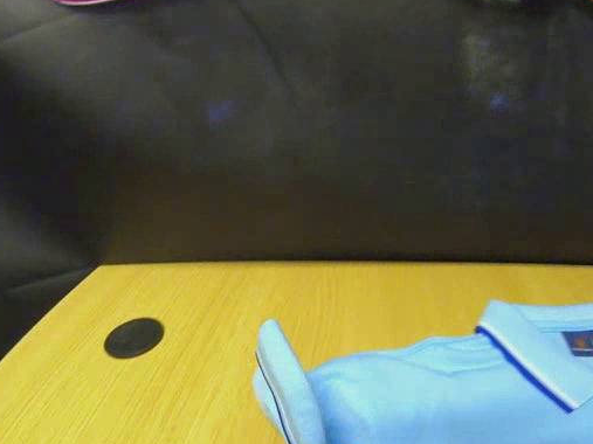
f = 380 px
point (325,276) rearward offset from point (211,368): 4.0 inches
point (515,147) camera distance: 10.5 inches
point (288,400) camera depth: 5.5 inches
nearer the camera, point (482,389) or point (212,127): point (482,389)
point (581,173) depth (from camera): 10.4 inches
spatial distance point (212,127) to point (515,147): 9.6 inches
